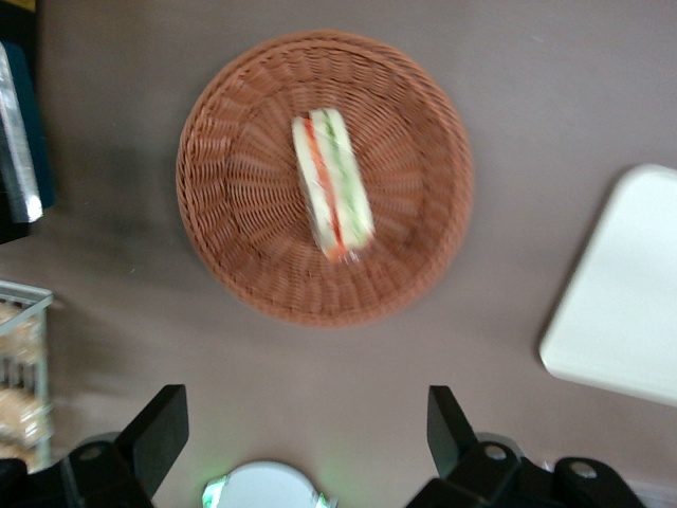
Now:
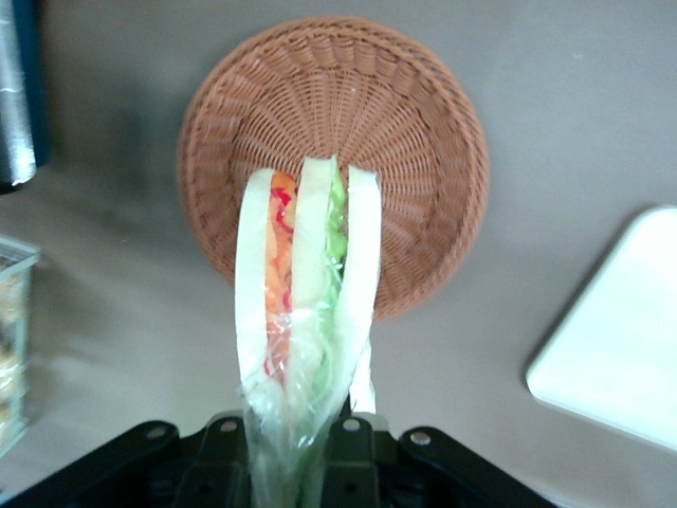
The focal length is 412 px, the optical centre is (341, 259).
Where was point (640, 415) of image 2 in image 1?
[658, 377]
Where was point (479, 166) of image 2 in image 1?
[461, 151]
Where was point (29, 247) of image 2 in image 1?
[42, 289]
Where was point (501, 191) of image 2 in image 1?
[486, 174]
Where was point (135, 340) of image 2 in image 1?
[153, 368]
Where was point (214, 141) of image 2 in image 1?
[208, 162]
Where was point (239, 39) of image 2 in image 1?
[221, 66]
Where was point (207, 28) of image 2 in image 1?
[190, 59]
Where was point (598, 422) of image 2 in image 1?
[617, 391]
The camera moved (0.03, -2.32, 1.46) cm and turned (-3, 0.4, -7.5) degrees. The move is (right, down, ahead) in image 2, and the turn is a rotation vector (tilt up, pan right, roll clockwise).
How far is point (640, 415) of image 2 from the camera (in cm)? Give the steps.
Match in image 1: (658, 377)
Lens distortion: small
Corrected for the turn = (658, 377) rotated by (3, -0.4, 7.5) degrees = (632, 393)
Shift in y = 393 - 415 = -22 px
Pixels from centre = 393 - 259 = 134 px
Depth = (focal length * move down - pixels from centre * move ahead) / shift = (412 * (-2.32) - 134 * 1.46) / (-22) = (-955.84 - 195.64) / (-22) = -1151.48 / (-22) = 52.3 cm
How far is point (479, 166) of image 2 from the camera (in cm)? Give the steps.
Match in image 1: (461, 151)
Lens distortion: small
Corrected for the turn = (461, 151) rotated by (3, -0.4, 7.5) degrees = (474, 145)
Shift in y = 145 - 166 = -21 px
Pixels from centre = 145 - 259 = -114 px
Depth = (focal length * move down - pixels from centre * move ahead) / shift = (412 * (-2.32) - (-114) * 1.46) / (-21) = (-955.84 - (-166.44)) / (-21) = -789.4 / (-21) = 37.6 cm
